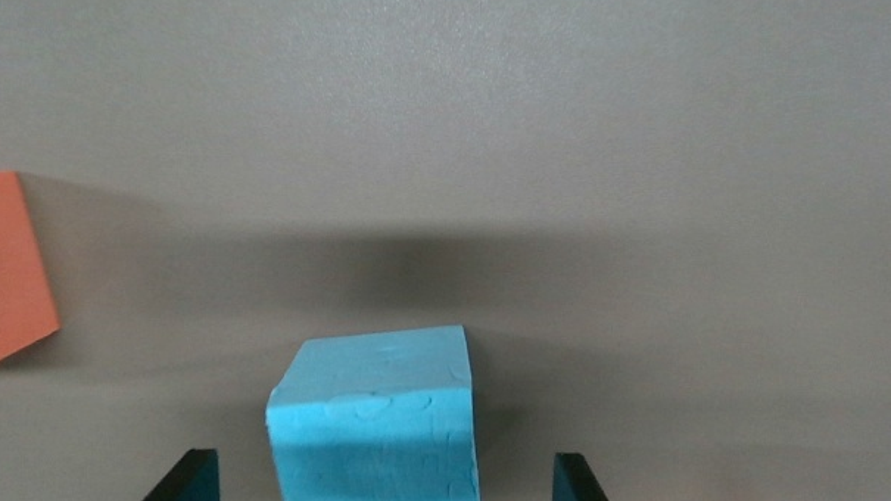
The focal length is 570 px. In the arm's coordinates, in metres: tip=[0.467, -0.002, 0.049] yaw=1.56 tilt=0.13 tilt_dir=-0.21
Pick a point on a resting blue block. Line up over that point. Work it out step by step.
Resting blue block: at (368, 413)
Where the gripper would land: (388, 465)
Offset right in the image: about -0.004 m
Offset up in the image: about 0.020 m
Image right, in the arm's axes = (cos(yaw), sin(yaw)) = (cos(1.56), sin(1.56)) = (0.011, 1.000)
Image up, in the arm's axes = (-sin(yaw), cos(yaw)) = (-1.000, 0.011)
Move = offset right * image right + offset up * image up = -0.004 * (0.011, 1.000) + 0.020 * (-1.000, 0.011) = (-0.020, -0.004) m
Target = tip + move = (0.467, -0.002) + (-0.020, -0.004) = (0.447, -0.006) m
Distance to move = sqrt((-0.020)^2 + (-0.004)^2) = 0.02040 m
Lined up before the move (within 0.02 m)? 0.02040 >= 0.02, so no
